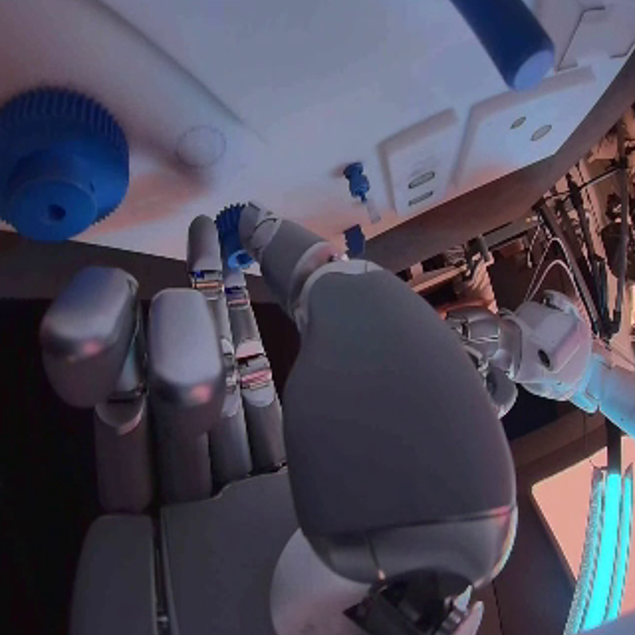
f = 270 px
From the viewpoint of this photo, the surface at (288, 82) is 8.4 centimetres away.
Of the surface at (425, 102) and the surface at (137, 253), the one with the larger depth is the surface at (137, 253).
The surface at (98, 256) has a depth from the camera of 13.7 centimetres.
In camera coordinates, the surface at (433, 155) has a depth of 16.5 centimetres.
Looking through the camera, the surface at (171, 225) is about 14.4 centimetres away.
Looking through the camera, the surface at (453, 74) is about 10.6 centimetres away.
